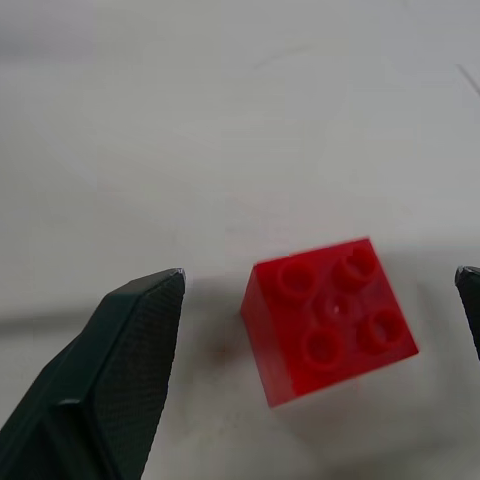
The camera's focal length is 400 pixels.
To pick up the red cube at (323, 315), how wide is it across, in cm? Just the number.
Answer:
3.9
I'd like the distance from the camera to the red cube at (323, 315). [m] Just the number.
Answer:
0.091
